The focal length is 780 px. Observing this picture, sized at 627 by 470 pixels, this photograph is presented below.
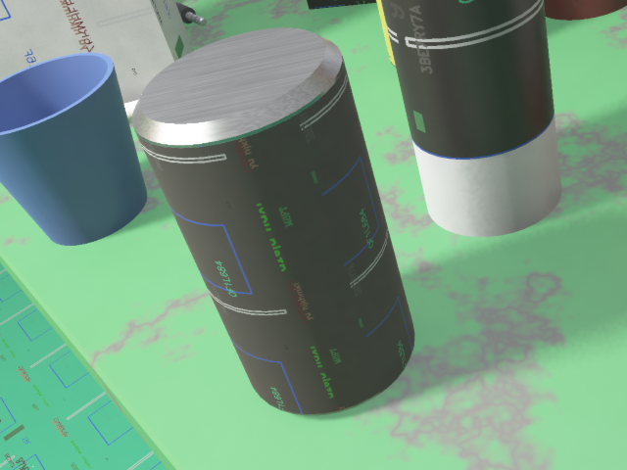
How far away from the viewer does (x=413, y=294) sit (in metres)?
0.32

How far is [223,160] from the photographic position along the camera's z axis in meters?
0.21

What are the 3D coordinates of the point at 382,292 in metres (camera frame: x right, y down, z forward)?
(0.023, 0.019, 0.260)

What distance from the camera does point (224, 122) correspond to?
210mm

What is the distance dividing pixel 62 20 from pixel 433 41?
30.6 centimetres

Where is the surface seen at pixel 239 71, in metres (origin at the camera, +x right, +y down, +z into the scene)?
(-0.022, -0.048, 0.232)

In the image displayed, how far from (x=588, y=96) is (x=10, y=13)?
0.35 m

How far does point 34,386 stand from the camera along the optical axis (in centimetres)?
136.9

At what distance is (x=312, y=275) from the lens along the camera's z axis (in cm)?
23.9

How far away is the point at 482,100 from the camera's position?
295 millimetres

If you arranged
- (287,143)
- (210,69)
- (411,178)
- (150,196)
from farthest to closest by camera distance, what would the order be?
(150,196)
(411,178)
(210,69)
(287,143)

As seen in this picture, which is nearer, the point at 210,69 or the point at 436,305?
the point at 210,69

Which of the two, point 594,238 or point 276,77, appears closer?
point 276,77

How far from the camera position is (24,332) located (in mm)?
1504

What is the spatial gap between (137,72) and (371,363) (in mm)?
330

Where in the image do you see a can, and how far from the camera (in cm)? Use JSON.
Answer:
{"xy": [282, 214], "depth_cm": 22.5}

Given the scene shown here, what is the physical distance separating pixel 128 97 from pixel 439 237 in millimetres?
281

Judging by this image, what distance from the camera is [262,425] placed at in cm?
28.4
